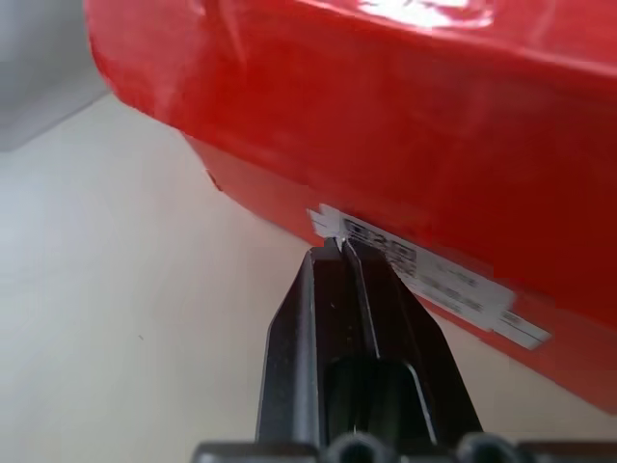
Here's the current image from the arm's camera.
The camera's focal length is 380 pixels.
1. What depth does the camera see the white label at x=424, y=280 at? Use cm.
9.8 centimetres
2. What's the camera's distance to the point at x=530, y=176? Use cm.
6.3 centimetres
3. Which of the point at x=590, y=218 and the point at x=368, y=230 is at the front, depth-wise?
The point at x=590, y=218
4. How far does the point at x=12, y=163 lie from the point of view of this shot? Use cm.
19.3 centimetres
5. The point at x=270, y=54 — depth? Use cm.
7.7 centimetres
